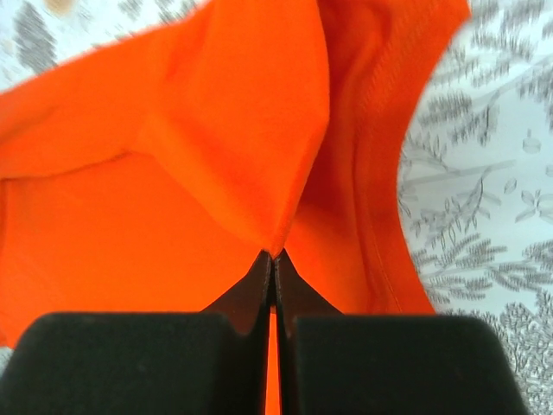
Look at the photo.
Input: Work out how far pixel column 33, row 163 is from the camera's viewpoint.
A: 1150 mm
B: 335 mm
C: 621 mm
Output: B: 335 mm
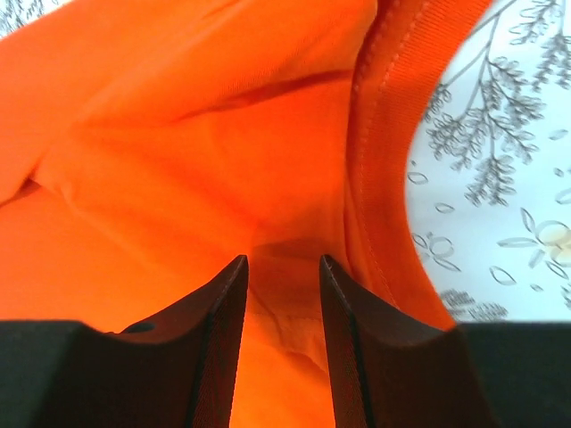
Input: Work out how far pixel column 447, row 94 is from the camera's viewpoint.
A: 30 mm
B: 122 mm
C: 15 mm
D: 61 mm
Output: B: 122 mm
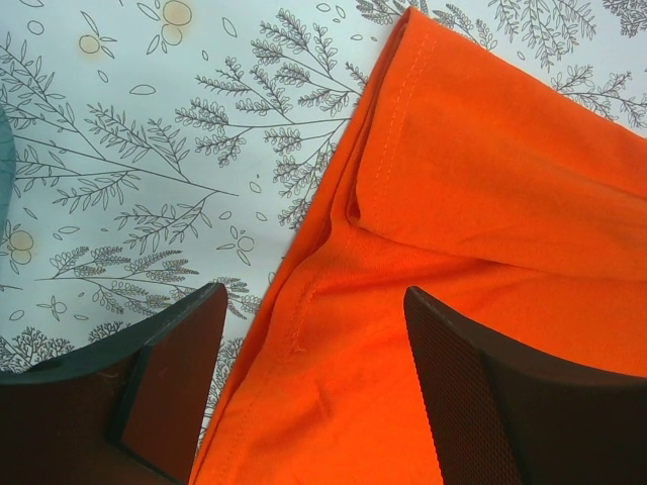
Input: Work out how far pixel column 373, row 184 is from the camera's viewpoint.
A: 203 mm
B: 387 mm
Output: A: 203 mm
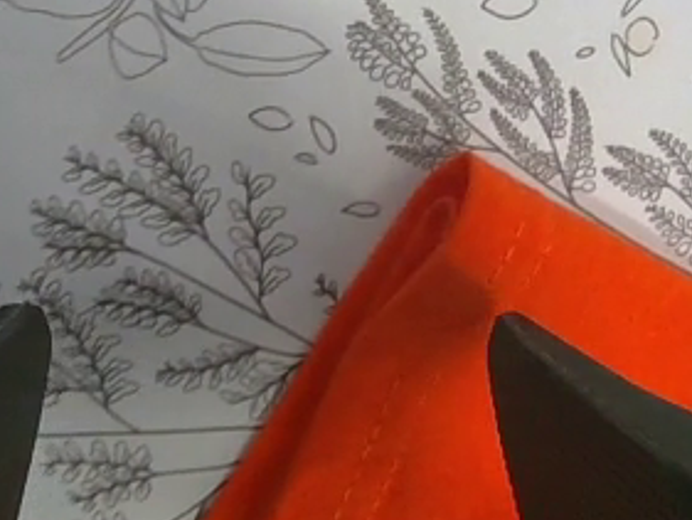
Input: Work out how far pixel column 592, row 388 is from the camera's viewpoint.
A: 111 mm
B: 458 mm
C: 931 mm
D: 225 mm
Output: A: 111 mm
